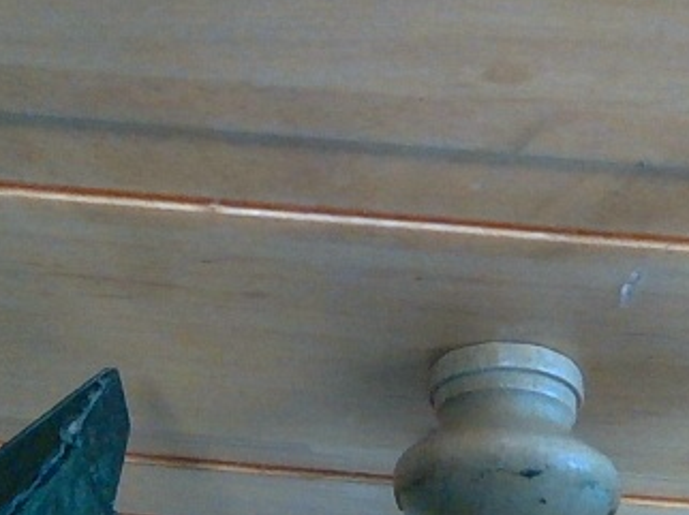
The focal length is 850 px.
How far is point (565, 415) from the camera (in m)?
0.094
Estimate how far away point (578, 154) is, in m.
0.071
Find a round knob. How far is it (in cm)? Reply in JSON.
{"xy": [506, 447], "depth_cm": 8.7}
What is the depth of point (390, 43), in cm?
6.3
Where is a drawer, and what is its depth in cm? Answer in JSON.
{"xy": [245, 272], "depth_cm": 8.7}
